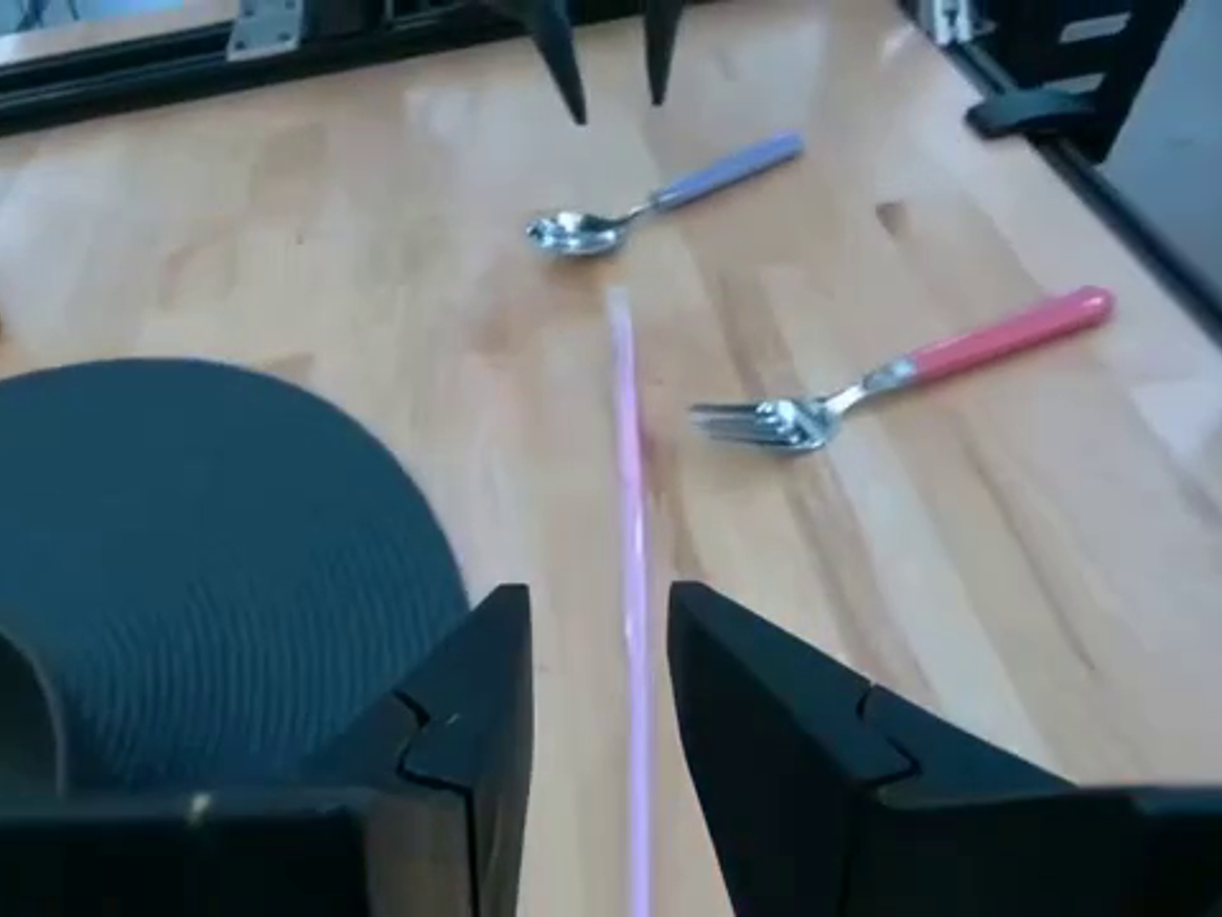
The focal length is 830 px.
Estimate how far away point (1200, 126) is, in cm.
172.7
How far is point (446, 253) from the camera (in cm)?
42.9
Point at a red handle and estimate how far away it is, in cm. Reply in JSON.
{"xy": [1083, 306], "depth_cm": 33.9}
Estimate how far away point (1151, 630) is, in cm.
26.3
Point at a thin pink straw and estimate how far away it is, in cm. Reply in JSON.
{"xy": [637, 599], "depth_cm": 29.4}
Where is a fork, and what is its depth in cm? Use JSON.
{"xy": [790, 424], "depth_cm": 32.6}
